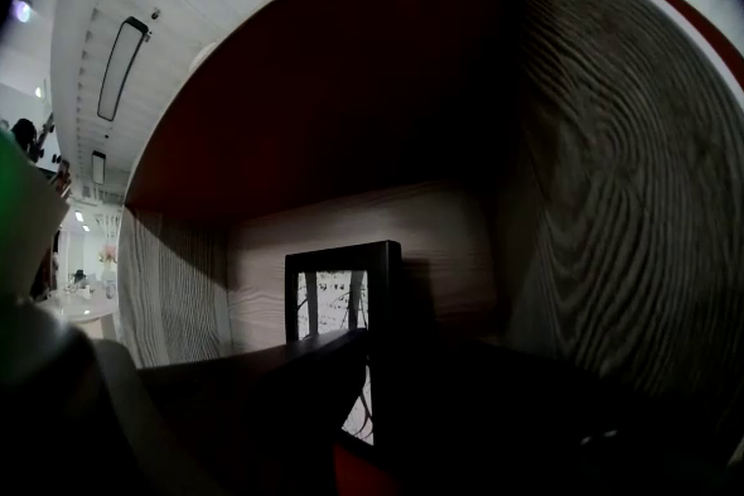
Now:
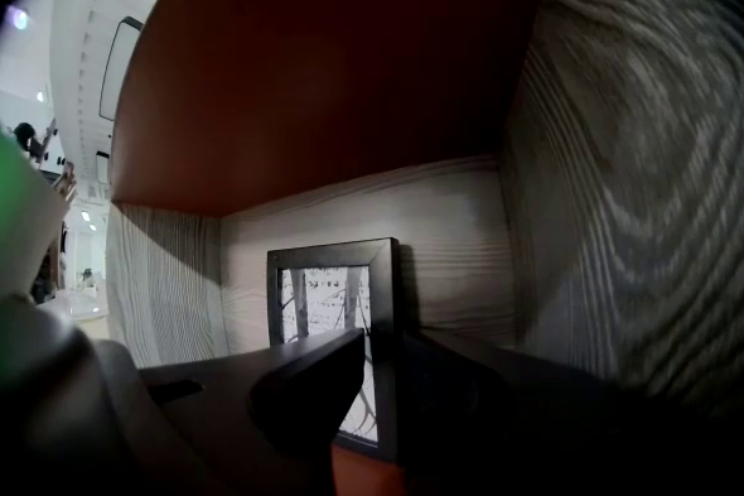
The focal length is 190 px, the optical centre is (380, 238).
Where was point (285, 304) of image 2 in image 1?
[300, 305]
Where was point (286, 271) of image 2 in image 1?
[302, 274]
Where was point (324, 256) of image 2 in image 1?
[335, 259]
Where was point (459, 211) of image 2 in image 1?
[449, 221]
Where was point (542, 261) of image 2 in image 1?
[514, 262]
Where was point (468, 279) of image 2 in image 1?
[456, 279]
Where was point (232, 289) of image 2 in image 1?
[240, 291]
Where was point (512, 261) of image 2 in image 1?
[494, 264]
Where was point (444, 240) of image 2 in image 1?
[436, 246]
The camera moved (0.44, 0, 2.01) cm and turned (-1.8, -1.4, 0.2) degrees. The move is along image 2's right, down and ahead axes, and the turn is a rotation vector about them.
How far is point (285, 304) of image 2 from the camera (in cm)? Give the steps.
In image 1: (300, 305)
Lens distortion: too large to triangulate
Depth ~ 12.5 cm
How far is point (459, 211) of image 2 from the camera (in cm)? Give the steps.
In image 1: (449, 221)
Lens distortion: small
Corrected for the turn = (449, 221) rotated by (1.8, 1.4, -0.2) degrees = (454, 215)
Disparity in x = 454 - 459 = -5 px, too small to triangulate
Depth ~ 10.8 cm
